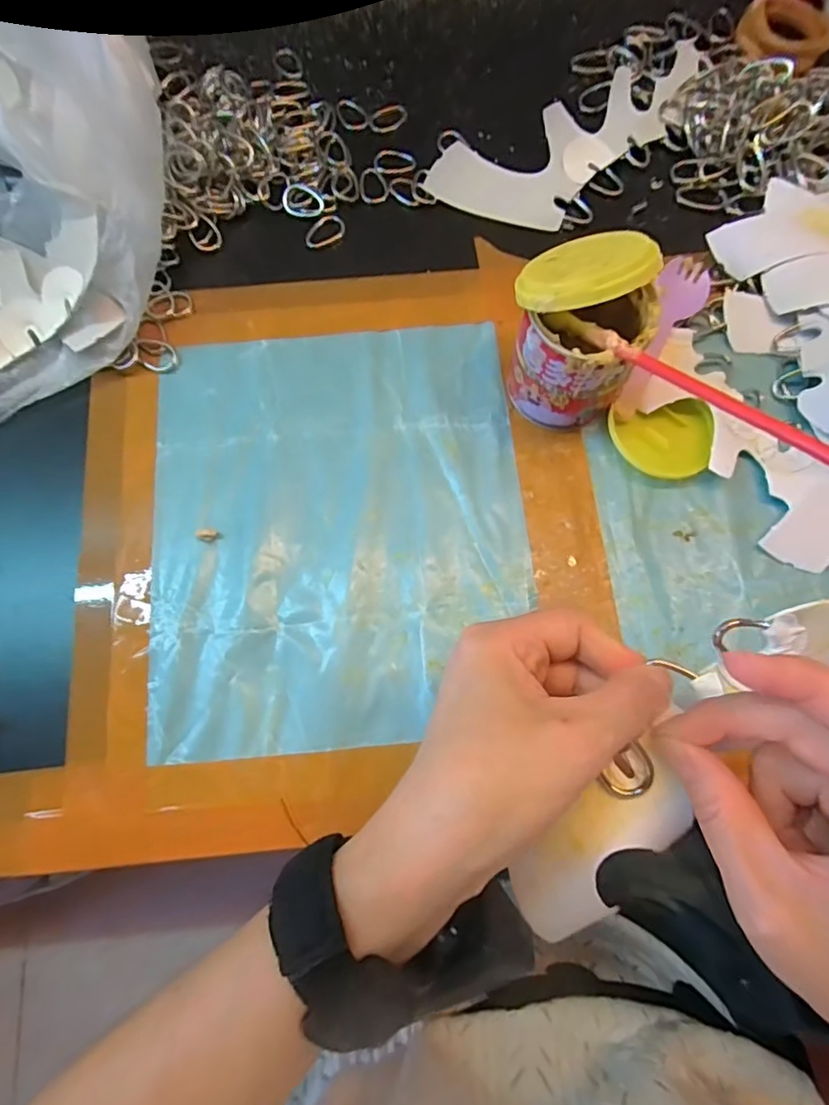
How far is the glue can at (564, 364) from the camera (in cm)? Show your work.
Edge pixels: (581, 237), (581, 425)
True span ≈ 9.9 cm
Span in the image = 425 − 237 = 188 px
Focal length ≈ 550 px
Distance from the camera = focal length × true span / span in the image = 550 × 9.9 / 188 = 29.0 cm
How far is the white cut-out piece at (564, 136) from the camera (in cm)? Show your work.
Edge pixels: (421, 188), (699, 60)
True span ≈ 21.0 cm
Span in the image = √((699 − 421)² + (188 − 60)²) = 306 px
Distance from the camera = focal length × true span / span in the image = 550 × 21.0 / 306 = 37.7 cm
